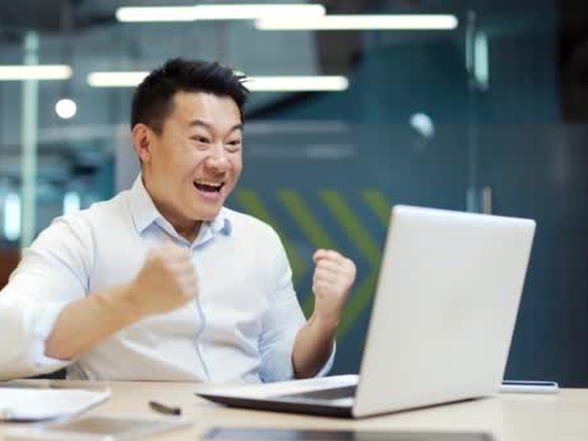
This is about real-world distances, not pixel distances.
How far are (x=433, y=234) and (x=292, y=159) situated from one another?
296 centimetres

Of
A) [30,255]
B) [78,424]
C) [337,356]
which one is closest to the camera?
[78,424]

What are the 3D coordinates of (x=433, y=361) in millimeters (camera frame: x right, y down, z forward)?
(227, 229, 1762)

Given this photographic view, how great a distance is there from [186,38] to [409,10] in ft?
3.14

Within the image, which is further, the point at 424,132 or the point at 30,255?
the point at 424,132

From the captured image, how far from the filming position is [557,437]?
1.62 m

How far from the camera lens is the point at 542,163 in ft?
15.1

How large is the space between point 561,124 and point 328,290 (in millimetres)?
2619

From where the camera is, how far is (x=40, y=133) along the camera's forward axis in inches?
181

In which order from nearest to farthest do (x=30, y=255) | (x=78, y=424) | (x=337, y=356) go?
(x=78, y=424)
(x=30, y=255)
(x=337, y=356)

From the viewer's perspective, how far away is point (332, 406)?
171 centimetres

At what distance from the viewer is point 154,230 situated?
8.33 feet

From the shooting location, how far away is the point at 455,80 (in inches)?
181

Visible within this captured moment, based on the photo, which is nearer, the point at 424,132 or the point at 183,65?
the point at 183,65

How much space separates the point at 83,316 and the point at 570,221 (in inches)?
120

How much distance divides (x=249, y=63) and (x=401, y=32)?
0.66m

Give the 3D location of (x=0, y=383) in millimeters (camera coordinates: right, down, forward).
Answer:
(-572, 318, 2092)

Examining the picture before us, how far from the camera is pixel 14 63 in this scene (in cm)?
462

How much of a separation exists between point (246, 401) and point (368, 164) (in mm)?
2840

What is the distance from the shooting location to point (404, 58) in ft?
15.1

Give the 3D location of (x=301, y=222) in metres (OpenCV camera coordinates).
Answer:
(0.03, 0.01, 4.57)

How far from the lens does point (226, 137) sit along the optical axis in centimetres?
256

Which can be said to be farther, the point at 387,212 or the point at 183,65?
the point at 387,212
